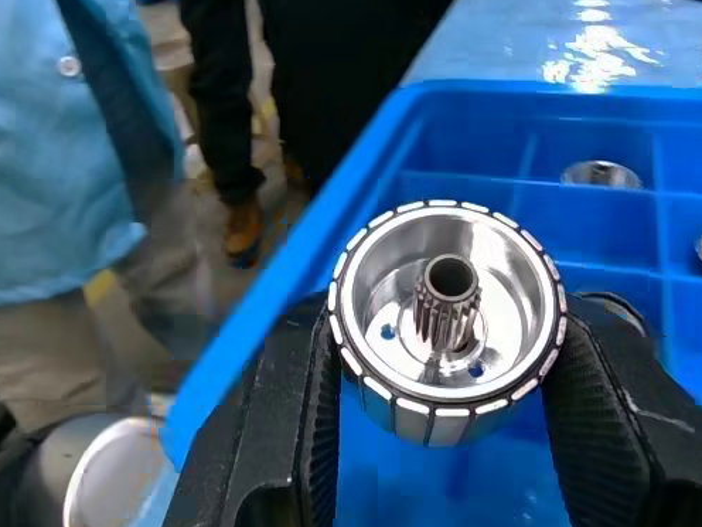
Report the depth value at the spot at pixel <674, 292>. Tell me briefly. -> The spot at pixel <674, 292> is at a depth of 0.18 m.
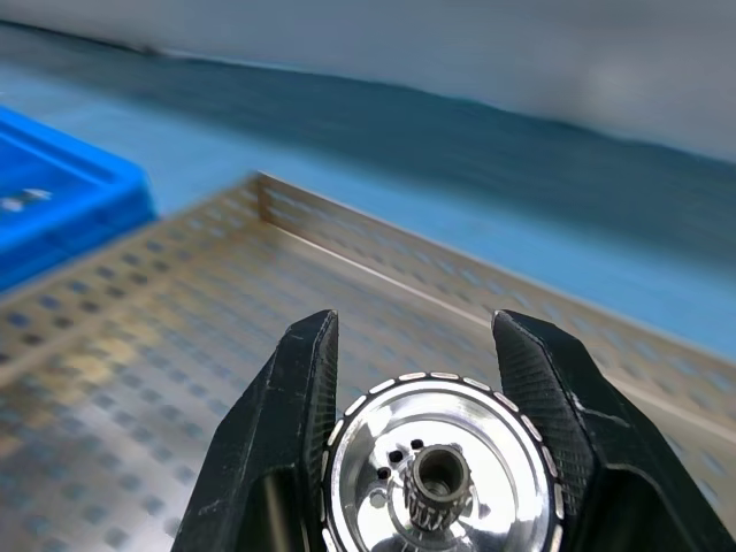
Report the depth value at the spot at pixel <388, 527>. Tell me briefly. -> The spot at pixel <388, 527> is at a depth of 0.07 m.
